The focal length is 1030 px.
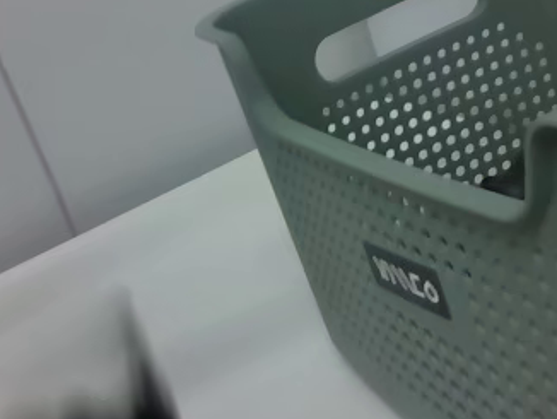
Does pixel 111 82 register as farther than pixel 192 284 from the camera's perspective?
Yes

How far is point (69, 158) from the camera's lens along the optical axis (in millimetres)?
880

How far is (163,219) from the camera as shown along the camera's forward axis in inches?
32.22

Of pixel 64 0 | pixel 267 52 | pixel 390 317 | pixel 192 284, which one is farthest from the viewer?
pixel 64 0

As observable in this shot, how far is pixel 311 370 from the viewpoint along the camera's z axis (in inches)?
22.08

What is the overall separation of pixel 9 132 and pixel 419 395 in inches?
20.23

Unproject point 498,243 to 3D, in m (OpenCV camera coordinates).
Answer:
(0.069, 0.011, 0.326)

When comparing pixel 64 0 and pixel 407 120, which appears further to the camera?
pixel 64 0

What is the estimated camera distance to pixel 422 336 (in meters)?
0.413

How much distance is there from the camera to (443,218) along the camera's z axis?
34.9 cm

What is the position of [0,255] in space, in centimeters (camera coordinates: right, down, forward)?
(-23.1, 3.8, 88.0)

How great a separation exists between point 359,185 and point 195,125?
20.86 inches

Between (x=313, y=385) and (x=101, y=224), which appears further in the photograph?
(x=101, y=224)

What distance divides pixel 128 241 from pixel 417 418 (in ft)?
1.260

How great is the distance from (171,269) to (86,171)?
0.195m

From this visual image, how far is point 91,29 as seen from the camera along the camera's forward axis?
0.857m

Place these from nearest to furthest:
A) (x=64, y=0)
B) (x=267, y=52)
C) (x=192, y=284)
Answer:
1. (x=267, y=52)
2. (x=192, y=284)
3. (x=64, y=0)

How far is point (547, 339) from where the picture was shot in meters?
0.330

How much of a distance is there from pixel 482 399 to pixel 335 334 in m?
0.156

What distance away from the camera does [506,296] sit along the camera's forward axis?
340 millimetres

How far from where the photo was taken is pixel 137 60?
2.881ft

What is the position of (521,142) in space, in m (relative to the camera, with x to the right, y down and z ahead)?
(0.147, -0.040, 0.618)

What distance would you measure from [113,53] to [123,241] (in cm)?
16.9
